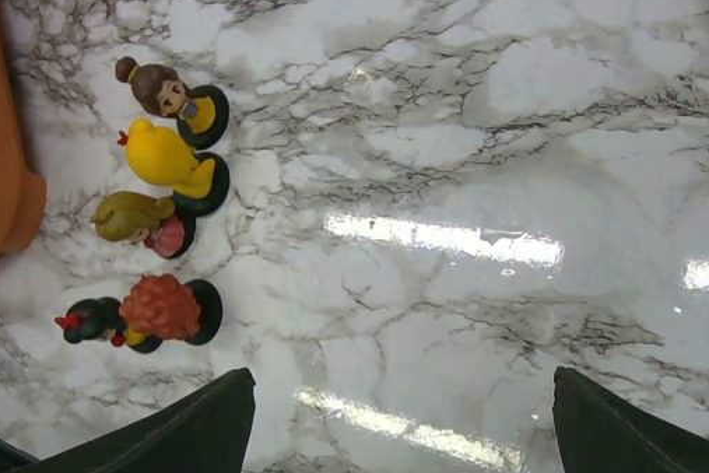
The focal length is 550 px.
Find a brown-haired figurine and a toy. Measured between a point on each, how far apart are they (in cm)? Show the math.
Brown-haired figurine: pixel (129, 216), depth ≈ 34.8 cm
Toy: pixel (200, 109), depth ≈ 37.2 cm
Gap across the image ≈ 8.5 cm
Depth gap = 37.2 - 34.8 = 2.4 cm
Distance = √(gap across the image² + depth gap²) = √(8.5² + 2.4²) = 8.8 cm
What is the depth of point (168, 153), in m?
0.337
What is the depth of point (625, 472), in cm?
9.7
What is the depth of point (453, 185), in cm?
31.6
